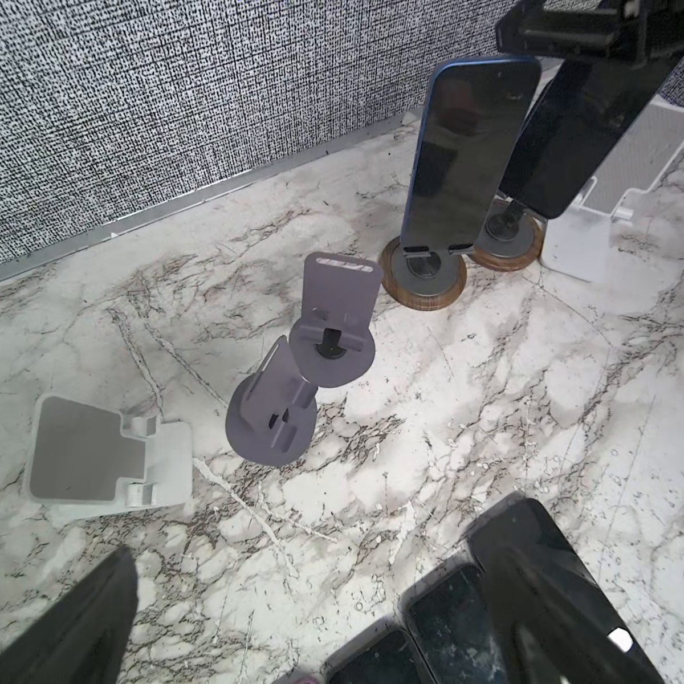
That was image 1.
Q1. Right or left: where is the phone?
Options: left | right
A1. right

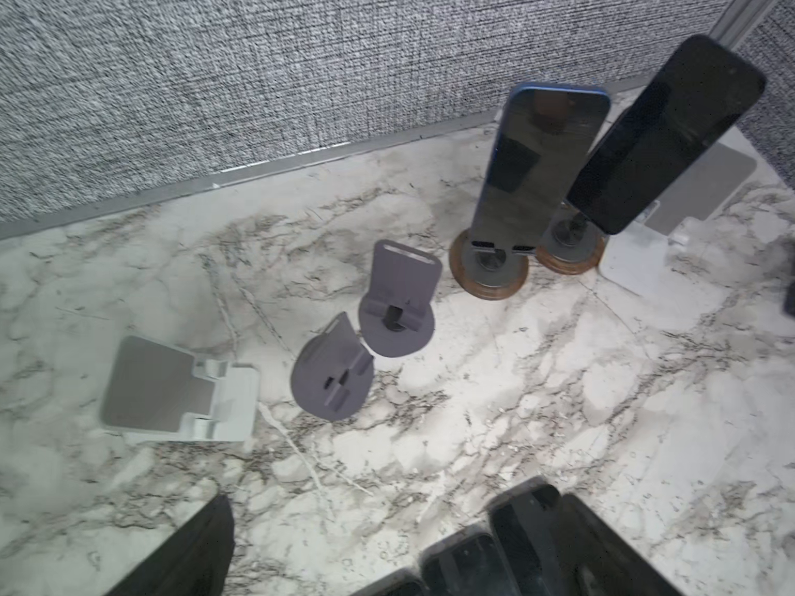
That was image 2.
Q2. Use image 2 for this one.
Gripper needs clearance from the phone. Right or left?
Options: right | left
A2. left

